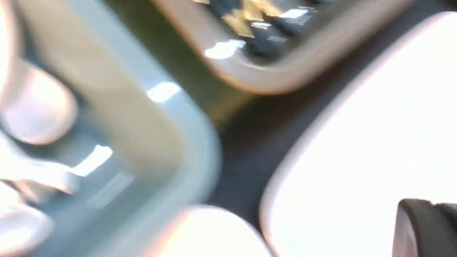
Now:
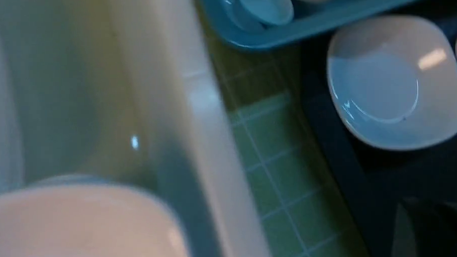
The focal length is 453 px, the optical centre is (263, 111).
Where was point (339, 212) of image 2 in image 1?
out of view
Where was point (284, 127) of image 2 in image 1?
out of view
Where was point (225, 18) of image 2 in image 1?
out of view
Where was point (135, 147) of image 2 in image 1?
out of view
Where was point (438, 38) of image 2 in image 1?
[236, 225]
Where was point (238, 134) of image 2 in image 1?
out of view
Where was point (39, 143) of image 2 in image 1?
out of view
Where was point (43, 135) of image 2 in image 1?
out of view
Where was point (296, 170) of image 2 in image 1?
out of view
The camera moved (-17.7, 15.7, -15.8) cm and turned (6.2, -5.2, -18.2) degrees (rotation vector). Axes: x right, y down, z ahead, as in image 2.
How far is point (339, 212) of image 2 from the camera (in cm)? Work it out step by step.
Match in image 1: out of view, so can't triangulate
Depth by eye ≈ 36.9 cm
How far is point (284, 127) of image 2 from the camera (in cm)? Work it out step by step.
Match in image 1: out of view, so can't triangulate
Depth by eye ≈ 38.2 cm
